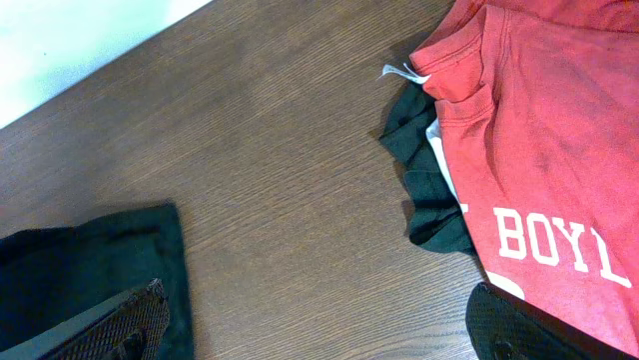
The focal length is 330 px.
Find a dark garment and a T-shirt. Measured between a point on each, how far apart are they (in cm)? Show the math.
Dark garment: pixel (437, 230), depth ≈ 28.7 cm
T-shirt: pixel (531, 84), depth ≈ 26.9 cm
Gap across the image ≈ 14.4 cm
Depth gap = 28.7 - 26.9 = 1.8 cm
Straight-line distance = √(gap across the image² + depth gap²) = √(14.4² + 1.8²) = 14.5 cm
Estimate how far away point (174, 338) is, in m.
0.337
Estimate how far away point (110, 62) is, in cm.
38.0
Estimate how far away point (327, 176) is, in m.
0.322
